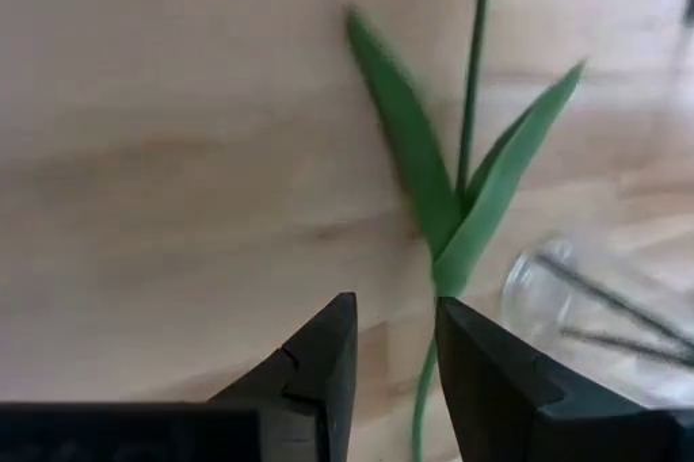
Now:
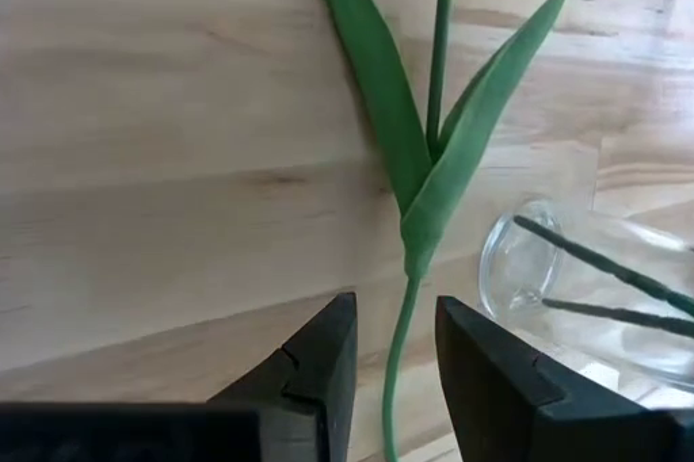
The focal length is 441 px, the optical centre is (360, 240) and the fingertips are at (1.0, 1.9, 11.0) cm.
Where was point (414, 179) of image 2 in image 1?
[445, 230]
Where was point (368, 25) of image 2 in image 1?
[401, 98]
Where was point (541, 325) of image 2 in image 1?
[559, 351]
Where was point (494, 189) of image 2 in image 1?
[516, 228]
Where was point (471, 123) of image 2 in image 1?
[496, 185]
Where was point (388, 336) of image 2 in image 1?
[417, 365]
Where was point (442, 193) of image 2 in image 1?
[470, 241]
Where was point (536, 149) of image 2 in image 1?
[556, 191]
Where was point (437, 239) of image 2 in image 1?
[464, 280]
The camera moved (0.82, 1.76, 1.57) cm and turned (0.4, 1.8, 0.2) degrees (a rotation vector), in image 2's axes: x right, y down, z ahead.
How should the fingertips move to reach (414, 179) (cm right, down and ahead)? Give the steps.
In image 1: (445, 230)
Lens distortion: small
Without the rotation = (445, 230) rotated by (-0.4, -1.8, -0.2) degrees = (431, 233)
Disparity in y = 233 - 179 = 54 px
Pixels from centre = 233 - 240 = -7 px
Depth = (focal length * move down - pixels from centre * move ahead) / disparity = (441 * 1.76 - (-7) * 1.57) / 54 = (776.16 - (-10.99)) / 54 = 787.15 / 54 = 14.6 cm
Right of the camera = (x - centre x) * depth / focal length = (414 - 360) * 14.6 / 441 = 1.8 cm
Down from the camera = (y - centre y) * depth / focal length = (179 - 240) * 14.6 / 441 = -2.0 cm
From the fingertips = (right, down, depth) - fingertips = (1.8, -2.0, 14.6) - (1.0, 1.9, 11.0) = (0.8, -3.9, 3.6) cm
Would the fingertips close on that exact spot? no
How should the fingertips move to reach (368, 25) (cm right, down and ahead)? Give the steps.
In image 1: (401, 98)
Lens distortion: small
Without the rotation = (401, 98) rotated by (-0.4, -1.8, -0.2) degrees = (386, 102)
Disparity in y = 102 - 25 = 77 px
Pixels from centre = 102 - 240 = -138 px
Depth = (focal length * move down - pixels from centre * move ahead) / disparity = (441 * 1.76 - (-138) * 1.57) / 77 = (776.16 - (-216.66)) / 77 = 992.82 / 77 = 12.9 cm
Right of the camera = (x - centre x) * depth / focal length = (368 - 360) * 12.9 / 441 = 0.2 cm
Down from the camera = (y - centre y) * depth / focal length = (25 - 240) * 12.9 / 441 = -6.3 cm
From the fingertips = (right, down, depth) - fingertips = (0.2, -6.3, 12.9) - (1.0, 1.9, 11.0) = (-0.8, -8.2, 1.9) cm
Would the fingertips close on that exact spot? no
